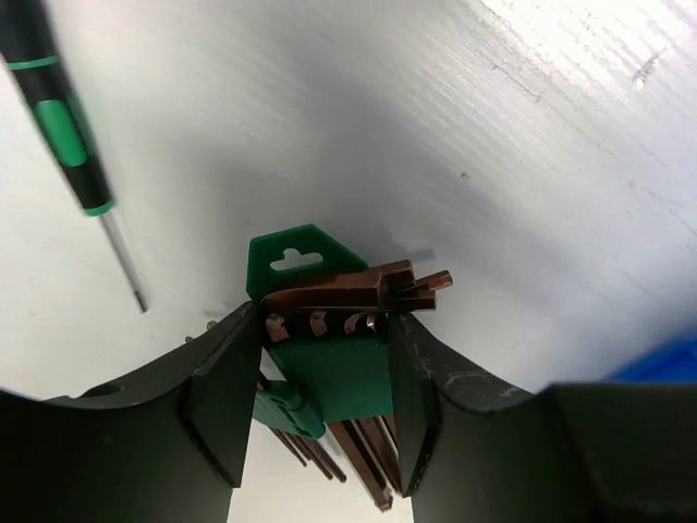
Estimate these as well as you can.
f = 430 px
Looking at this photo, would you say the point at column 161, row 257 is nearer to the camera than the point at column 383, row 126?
No
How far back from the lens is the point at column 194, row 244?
Around 0.163 metres
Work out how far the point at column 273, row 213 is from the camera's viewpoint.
Around 0.150 metres
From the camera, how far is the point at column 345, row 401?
Around 0.153 metres
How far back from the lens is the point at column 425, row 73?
Around 0.118 metres
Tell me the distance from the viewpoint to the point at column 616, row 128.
Around 0.119 metres
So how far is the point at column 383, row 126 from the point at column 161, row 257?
Around 0.101 metres
